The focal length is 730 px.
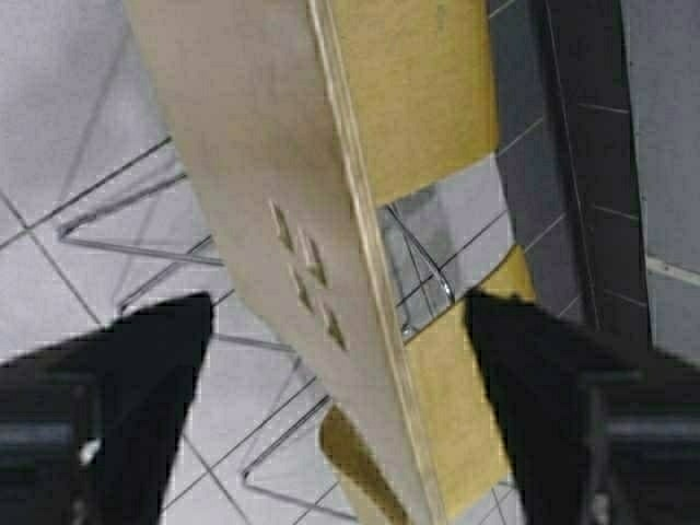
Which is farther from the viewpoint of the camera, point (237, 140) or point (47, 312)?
point (47, 312)

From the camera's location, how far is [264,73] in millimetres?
306

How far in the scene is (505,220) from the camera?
1457 millimetres

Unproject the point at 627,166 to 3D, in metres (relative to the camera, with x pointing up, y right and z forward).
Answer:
(0.236, 0.544, 1.436)

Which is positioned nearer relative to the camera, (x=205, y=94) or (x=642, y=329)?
(x=205, y=94)

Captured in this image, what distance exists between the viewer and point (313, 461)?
1339 mm

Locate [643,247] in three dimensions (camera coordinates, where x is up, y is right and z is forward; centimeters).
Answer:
(8.3, 63.1, 157.3)

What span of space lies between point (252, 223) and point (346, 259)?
176mm

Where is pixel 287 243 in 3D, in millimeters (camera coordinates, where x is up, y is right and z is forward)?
(23, -35, 392)

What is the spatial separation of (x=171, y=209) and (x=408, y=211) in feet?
1.48

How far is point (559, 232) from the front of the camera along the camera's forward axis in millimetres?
1636

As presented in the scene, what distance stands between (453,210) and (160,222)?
577mm

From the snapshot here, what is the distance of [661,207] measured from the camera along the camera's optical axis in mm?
1455

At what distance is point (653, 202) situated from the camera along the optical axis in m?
1.46

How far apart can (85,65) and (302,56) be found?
2.420 ft

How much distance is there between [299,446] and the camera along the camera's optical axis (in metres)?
1.31

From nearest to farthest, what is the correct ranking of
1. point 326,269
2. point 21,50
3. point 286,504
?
point 326,269
point 21,50
point 286,504

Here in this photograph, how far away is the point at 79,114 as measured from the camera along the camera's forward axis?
0.91m

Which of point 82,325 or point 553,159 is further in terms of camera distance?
point 553,159

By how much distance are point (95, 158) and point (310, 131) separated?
739 mm

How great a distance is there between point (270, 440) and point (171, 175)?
1.655 ft

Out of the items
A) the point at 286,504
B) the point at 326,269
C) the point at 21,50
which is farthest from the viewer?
the point at 286,504

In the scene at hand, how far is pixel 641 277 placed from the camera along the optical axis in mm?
1620
